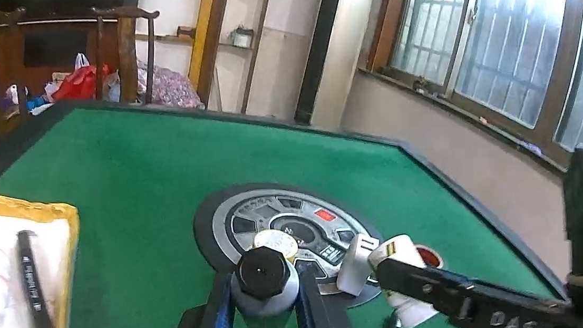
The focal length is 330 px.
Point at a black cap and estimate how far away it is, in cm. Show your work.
Location: (263, 273)
Edge pixels: (239, 261), (285, 284)
Size in pixels = √((285 - 239)² + (284 - 261)²) = 51 px
Actual size ≈ 1.6 cm
Distance from the camera = focal length × actual size / size in pixels = 330 × 1.6 / 51 = 10.4 cm
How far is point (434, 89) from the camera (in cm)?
153.5
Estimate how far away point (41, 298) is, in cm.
19.2
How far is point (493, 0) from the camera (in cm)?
111.0
